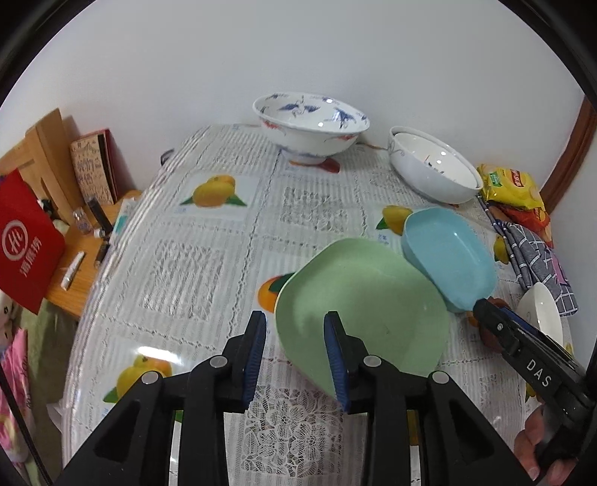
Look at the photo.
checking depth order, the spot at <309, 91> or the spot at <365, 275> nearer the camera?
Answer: spot at <365, 275>
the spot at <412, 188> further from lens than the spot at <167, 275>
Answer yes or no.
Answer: Yes.
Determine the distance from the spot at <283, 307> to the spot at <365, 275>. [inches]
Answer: 3.4
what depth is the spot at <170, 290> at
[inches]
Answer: 7.5
